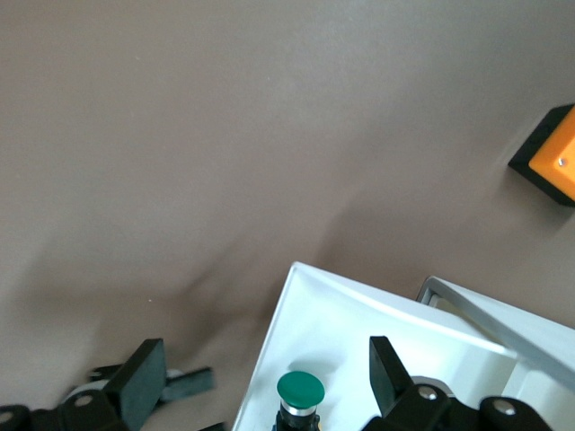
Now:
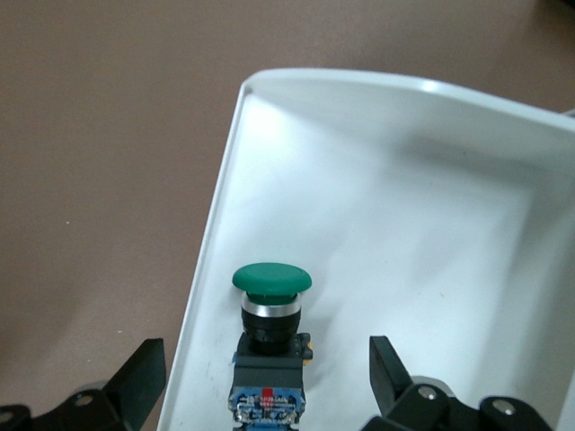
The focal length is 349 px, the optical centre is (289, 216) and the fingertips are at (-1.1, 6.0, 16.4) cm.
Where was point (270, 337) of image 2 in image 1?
[297, 425]
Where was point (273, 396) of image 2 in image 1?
out of view
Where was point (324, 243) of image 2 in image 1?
[333, 363]
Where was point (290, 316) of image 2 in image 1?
[310, 415]
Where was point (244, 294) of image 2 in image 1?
[282, 399]
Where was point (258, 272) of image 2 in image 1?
[292, 384]
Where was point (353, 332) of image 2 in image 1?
[347, 415]
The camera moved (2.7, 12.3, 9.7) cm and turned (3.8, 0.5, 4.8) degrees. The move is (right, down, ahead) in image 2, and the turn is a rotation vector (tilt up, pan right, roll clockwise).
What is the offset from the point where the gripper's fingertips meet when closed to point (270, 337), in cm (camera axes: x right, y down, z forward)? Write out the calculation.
Match in image 1: (297, 425)
Lens distortion: small
With the camera's turn undone = (297, 425) rotated by (-3.8, -0.5, -4.8) degrees = (313, 456)
Shift in y = 456 - 337 = 119 px
Pixels from centre = 456 - 216 = 240 px
Depth = (focal length × move down - pixels from centre × move ahead) / shift = (349 × 12.3 - 240 × 9.7) / 119 = (4292.7 - 2328) / 119 = 1964.7 / 119 = 16.5 cm
Right of the camera = (x - centre x) × depth / focal length = (270 - 289) × 16.5 / 349 = -0.9 cm
Down from the camera = (y - centre y) × depth / focal length = (337 - 216) × 16.5 / 349 = 5.7 cm
From the fingertips = (right, down, depth) - fingertips = (-0.9, 5.7, 16.5) - (-1.1, 6.0, 16.4) = (0.2, -0.3, 0.1) cm
Between the fingers? yes
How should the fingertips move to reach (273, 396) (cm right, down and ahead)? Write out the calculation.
Match in image 1: out of view, so can't triangulate
Estimated depth ≈ 16.1 cm
Right of the camera = (x - centre x) × depth / focal length = (273 - 289) × 16.1 / 349 = -0.7 cm
Down from the camera = (y - centre y) × depth / focal length = (396 - 216) × 16.1 / 349 = 8.3 cm
From the fingertips = (right, down, depth) - fingertips = (-0.7, 8.3, 16.1) - (-1.1, 6.0, 16.4) = (0.4, 2.3, -0.3) cm
Between the fingers? no
